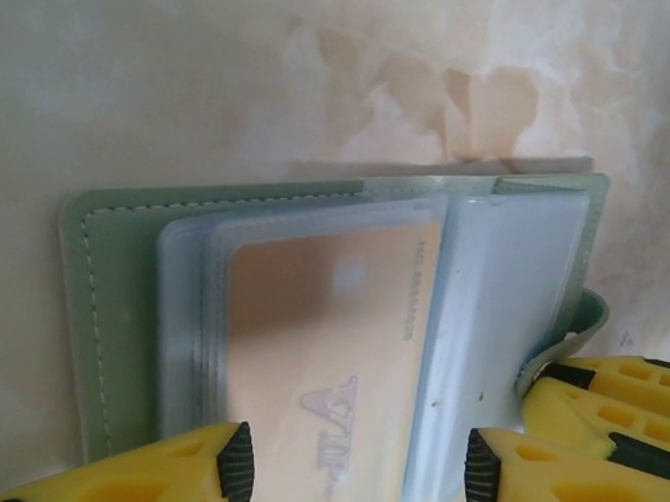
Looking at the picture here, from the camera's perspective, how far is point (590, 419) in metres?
0.15

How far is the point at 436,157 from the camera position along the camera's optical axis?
0.13m

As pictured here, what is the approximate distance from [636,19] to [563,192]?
2.51 inches

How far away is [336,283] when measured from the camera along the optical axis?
4.19 inches

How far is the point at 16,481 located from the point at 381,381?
7.4 cm

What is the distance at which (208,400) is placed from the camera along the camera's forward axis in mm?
97

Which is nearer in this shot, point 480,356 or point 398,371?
point 398,371

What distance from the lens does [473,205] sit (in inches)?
5.03

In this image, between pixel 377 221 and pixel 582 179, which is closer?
pixel 377 221

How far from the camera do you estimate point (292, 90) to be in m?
0.10

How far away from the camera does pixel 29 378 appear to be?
85mm

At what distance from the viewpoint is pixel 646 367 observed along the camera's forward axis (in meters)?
0.18

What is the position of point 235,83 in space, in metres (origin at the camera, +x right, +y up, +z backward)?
(-0.017, 0.029, -0.092)

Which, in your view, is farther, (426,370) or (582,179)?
(582,179)

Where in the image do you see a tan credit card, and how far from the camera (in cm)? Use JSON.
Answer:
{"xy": [325, 336], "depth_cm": 10.8}

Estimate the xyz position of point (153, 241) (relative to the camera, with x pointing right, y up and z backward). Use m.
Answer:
(-0.030, 0.002, -0.088)

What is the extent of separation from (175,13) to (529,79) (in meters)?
0.10

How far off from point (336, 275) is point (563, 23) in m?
0.10
